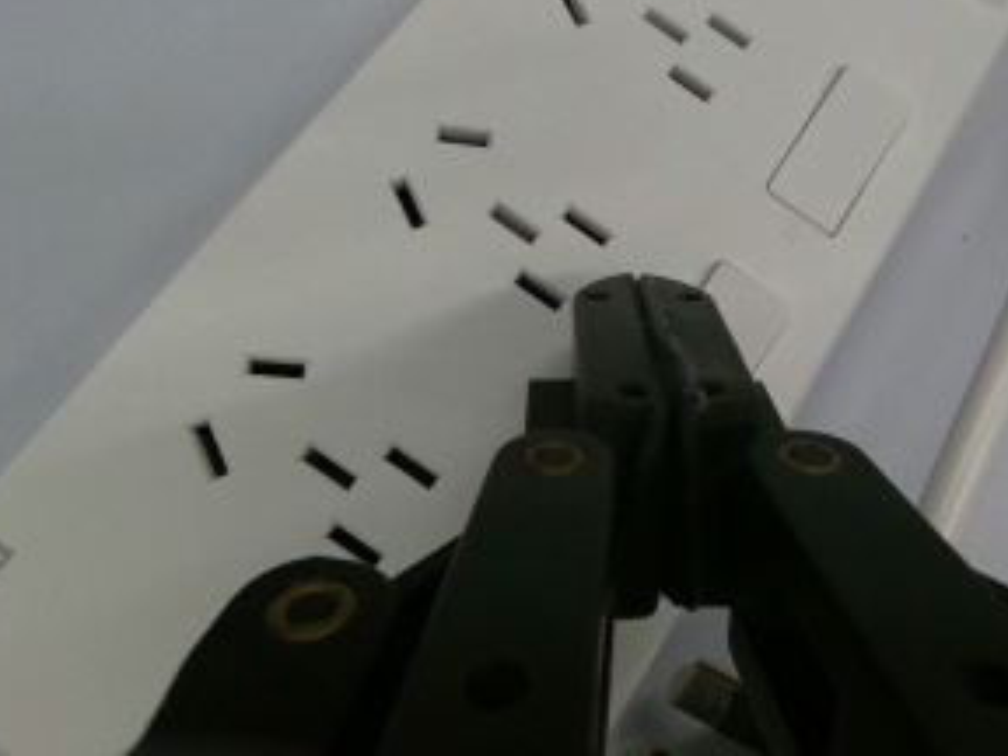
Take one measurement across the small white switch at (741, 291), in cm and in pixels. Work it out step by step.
Physical size: about 1.5 cm
Opposite edges: (723, 259), (772, 344)
Apparent size = sqrt((772 - 723)^2 + (344 - 259)^2) = 98 px
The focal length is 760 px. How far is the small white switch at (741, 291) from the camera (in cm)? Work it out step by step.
Distance = focal length * physical size / apparent size = 760 * 1.5 / 98 = 11.6 cm
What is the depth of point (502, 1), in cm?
12.3
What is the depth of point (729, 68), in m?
0.13
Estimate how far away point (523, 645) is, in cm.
5.3
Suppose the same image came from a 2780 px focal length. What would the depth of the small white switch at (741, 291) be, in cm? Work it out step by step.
Distance = focal length * physical size / apparent size = 2780 * 1.5 / 98 = 42.6 cm
